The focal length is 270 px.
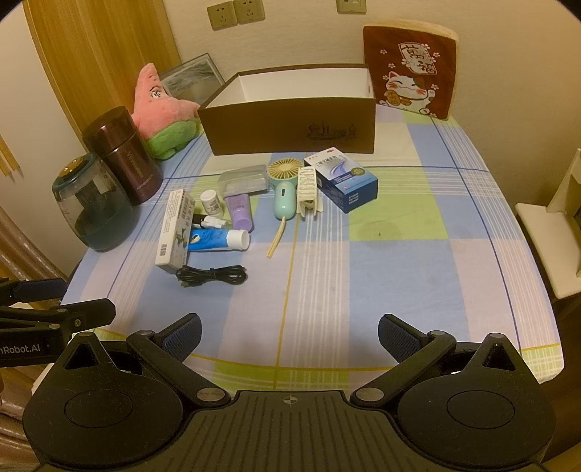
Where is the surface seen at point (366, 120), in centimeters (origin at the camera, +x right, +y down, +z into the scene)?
(13.5, -22.9, 42.4)

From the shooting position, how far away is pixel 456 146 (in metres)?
0.469

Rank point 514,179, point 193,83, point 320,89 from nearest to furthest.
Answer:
1. point 320,89
2. point 193,83
3. point 514,179

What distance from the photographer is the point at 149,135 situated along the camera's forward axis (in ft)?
1.674

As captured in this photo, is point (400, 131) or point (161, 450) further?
point (400, 131)

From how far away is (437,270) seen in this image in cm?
31.5

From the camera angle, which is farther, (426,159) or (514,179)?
(514,179)

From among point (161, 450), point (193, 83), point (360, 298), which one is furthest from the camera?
point (193, 83)

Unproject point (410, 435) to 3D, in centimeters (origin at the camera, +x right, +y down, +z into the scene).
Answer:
(2.4, 3.7, 4.1)

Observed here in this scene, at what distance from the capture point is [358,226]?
1.242ft

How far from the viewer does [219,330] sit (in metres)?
0.310

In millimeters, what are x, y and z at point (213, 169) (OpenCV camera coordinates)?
(-156, -168, 527)

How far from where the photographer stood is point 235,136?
19.85 inches

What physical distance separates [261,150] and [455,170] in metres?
0.387

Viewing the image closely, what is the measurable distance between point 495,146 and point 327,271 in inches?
38.37

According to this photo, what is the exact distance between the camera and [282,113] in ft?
1.454

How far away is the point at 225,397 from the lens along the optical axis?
0.186ft

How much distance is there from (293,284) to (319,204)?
14.5 centimetres

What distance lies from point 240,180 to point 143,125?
0.956 feet

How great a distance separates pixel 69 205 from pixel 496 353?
1.688ft

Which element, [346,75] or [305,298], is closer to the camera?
[305,298]

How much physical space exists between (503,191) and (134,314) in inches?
54.47

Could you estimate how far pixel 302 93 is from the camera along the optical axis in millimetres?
624
